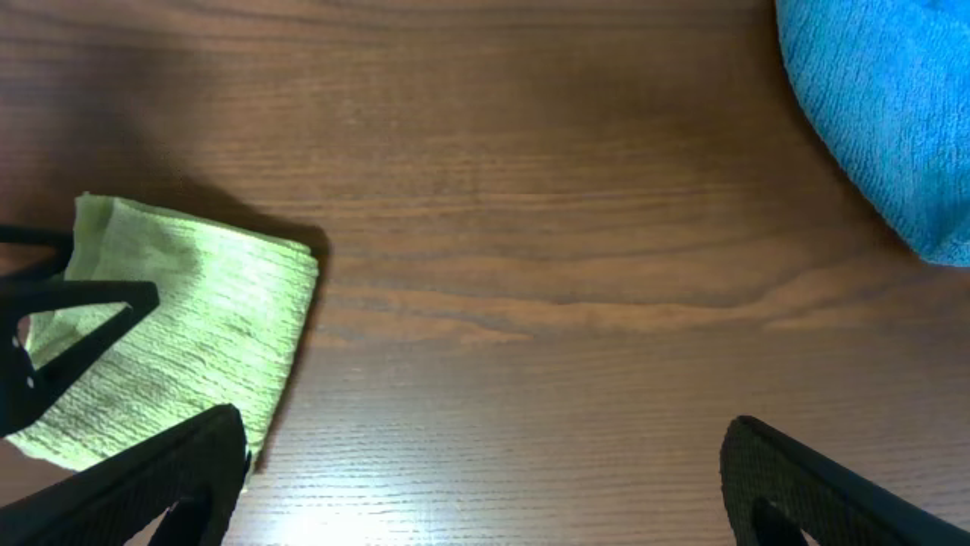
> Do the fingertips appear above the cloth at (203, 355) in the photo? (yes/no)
No.
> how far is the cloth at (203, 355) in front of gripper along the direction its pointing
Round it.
16 centimetres more.
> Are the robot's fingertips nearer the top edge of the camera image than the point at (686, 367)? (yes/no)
No.
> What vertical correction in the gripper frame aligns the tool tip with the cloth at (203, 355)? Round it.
The gripper should go 9 centimetres down.
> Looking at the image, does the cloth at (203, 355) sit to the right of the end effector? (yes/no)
no
